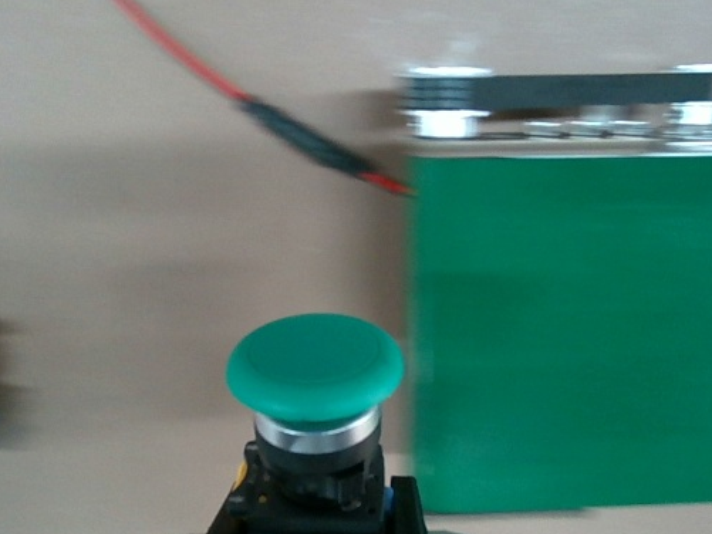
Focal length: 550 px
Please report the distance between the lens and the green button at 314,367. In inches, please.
4.7 in
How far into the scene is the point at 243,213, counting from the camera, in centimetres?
25.4 cm
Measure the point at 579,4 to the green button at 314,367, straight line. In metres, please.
0.196 m
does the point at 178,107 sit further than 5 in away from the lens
yes
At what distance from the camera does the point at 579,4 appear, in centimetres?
22.9 cm
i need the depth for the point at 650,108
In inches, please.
7.8 in
